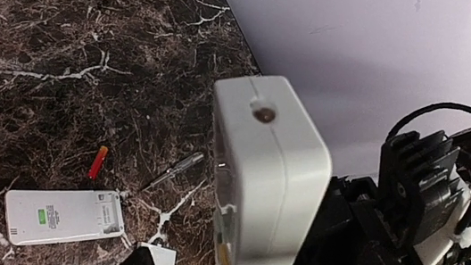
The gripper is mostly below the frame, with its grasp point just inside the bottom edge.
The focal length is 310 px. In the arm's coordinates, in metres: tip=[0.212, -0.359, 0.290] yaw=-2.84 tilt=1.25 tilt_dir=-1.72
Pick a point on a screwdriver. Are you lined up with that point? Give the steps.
Screwdriver: pixel (194, 159)
Spot straight below the gripper: (41, 250)
Offset right in the image ≈ 0.189 m
Offset up in the image ≈ 0.174 m
Image right, in the arm's axes = (cos(yaw), sin(yaw)) = (cos(-2.84), sin(-2.84)) = (-0.955, -0.297)
Image up, in the arm's axes = (-sin(yaw), cos(yaw)) = (0.297, -0.955)
Move = offset right × image right + offset up × image up = 0.189 × (-0.955, -0.297) + 0.174 × (0.297, -0.955) = (-0.129, -0.222) m
Target = tip + move = (0.212, -0.359) + (-0.129, -0.222) = (0.083, -0.581) m
Length of the move = √((-0.129)² + (-0.222)²) = 0.257 m
Lined up (within 0.02 m)? 0.257 ≥ 0.02, so no
